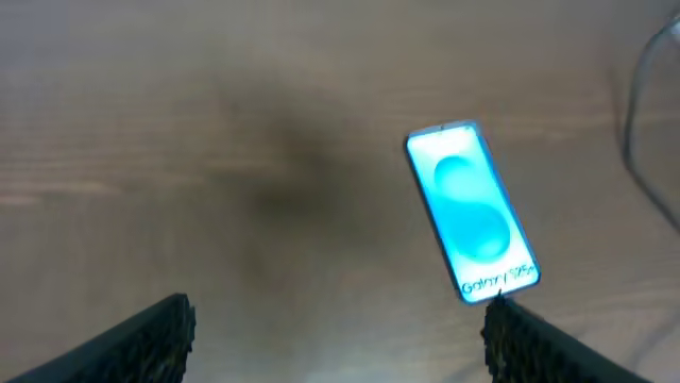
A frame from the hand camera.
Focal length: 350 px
How far am I from the phone at column 473, row 213, measured at the fingertips?
Options: 0.244 m | 0.151 m | 0.394 m
0.244 m

